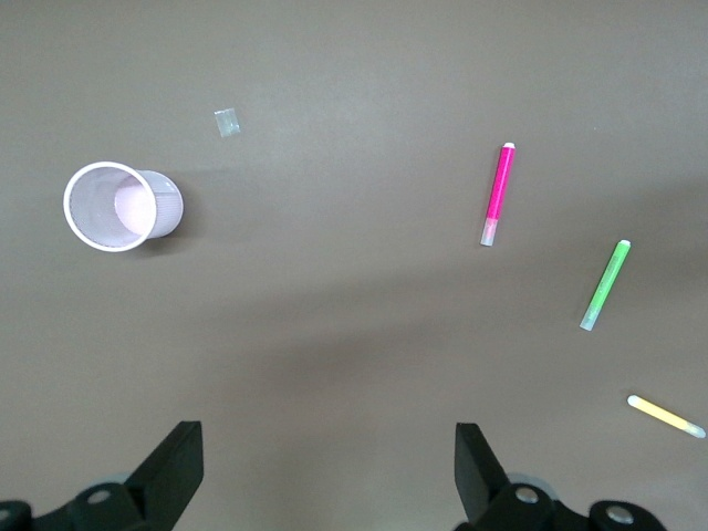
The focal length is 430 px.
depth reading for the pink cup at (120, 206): 49 cm
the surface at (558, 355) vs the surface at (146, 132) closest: The surface at (146, 132)
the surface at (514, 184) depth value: 54 cm
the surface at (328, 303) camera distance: 55 cm
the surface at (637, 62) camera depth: 52 cm
